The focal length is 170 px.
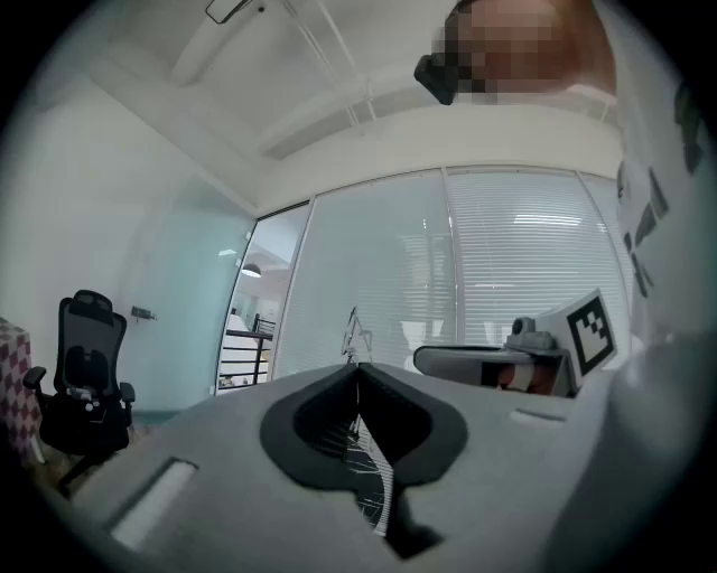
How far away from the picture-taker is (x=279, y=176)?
1957 mm

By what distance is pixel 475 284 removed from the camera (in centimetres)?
73.4

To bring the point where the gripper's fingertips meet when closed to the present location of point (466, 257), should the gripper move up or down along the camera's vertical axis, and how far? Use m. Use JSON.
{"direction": "up", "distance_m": 0.198}

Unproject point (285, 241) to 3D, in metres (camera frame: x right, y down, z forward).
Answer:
(-0.849, -0.521, 1.851)

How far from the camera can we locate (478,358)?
4.34 inches

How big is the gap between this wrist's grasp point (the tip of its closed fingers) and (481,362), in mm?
88

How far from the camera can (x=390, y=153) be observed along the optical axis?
1.246m

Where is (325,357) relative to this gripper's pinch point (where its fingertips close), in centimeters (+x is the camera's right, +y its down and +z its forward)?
(-19.8, 36.6, 82.2)

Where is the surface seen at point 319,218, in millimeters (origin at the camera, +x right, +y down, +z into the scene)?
(-313, -550, 1316)

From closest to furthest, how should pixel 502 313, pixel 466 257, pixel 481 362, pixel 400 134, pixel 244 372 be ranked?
pixel 481 362 → pixel 502 313 → pixel 466 257 → pixel 400 134 → pixel 244 372

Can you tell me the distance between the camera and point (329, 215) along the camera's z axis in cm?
128.3

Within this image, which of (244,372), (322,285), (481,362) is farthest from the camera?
(244,372)

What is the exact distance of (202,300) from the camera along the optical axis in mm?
1347

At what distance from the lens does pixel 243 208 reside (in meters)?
1.726

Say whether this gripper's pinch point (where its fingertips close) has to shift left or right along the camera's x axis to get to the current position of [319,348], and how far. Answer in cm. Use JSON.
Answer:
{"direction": "left", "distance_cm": 23.6}

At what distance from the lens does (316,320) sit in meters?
1.032

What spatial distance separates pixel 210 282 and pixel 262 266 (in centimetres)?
87.4

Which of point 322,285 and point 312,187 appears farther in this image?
point 312,187

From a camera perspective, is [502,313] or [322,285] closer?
[502,313]

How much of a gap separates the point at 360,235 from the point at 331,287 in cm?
39.2

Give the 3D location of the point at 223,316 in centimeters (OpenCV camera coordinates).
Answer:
(-147.6, 33.5, 155.9)

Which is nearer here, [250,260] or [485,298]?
[485,298]

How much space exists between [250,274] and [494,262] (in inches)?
99.13

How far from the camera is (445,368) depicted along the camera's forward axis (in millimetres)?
123

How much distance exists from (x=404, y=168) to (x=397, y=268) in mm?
831

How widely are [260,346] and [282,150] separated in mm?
2871

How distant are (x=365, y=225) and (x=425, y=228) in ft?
1.285
